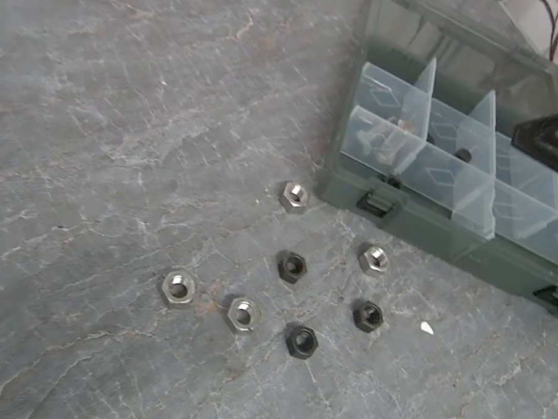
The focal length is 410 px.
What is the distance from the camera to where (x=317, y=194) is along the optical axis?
398 mm

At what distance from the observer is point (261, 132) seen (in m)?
0.414

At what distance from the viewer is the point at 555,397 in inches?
15.16

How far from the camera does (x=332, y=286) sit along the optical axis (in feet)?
1.176

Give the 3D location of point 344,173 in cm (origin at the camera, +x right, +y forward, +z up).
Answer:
(5.5, 36.2, 2.8)

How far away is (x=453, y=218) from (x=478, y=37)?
12.66 inches

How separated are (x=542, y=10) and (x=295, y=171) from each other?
623mm

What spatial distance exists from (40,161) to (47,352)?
0.144m

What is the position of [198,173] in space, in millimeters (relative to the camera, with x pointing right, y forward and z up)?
(-72, 365, 29)

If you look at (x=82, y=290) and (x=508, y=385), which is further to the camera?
(x=508, y=385)

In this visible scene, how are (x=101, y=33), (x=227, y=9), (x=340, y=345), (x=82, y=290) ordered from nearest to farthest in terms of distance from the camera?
(x=82, y=290), (x=340, y=345), (x=101, y=33), (x=227, y=9)

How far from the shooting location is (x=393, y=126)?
0.391 metres

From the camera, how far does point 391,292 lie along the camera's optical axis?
14.86 inches

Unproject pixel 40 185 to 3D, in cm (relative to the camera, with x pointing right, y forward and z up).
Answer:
(-18.7, 30.7, 1.8)

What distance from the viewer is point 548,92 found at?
2.089 ft

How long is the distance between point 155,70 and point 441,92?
1.048ft

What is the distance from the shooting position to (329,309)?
346 mm

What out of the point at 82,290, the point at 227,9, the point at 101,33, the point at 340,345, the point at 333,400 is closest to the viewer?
the point at 82,290

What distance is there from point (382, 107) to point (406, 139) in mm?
73

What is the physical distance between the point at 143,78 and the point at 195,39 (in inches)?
3.25

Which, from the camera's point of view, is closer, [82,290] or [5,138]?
[82,290]

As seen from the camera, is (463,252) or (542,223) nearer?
(463,252)

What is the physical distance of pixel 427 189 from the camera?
0.437 meters
